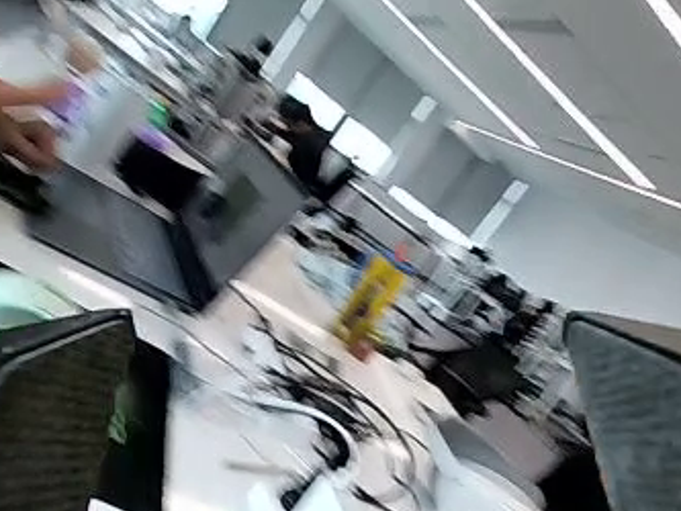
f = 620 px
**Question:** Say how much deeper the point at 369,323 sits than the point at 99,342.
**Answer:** roughly 115.7 cm

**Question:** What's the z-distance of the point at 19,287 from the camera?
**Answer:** roughly 57.4 cm

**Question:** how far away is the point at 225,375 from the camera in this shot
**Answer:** roughly 76.9 cm

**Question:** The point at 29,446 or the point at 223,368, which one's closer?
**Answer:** the point at 29,446

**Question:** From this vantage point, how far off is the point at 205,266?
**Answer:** roughly 93.9 cm

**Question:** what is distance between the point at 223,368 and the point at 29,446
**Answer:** roughly 72.5 cm

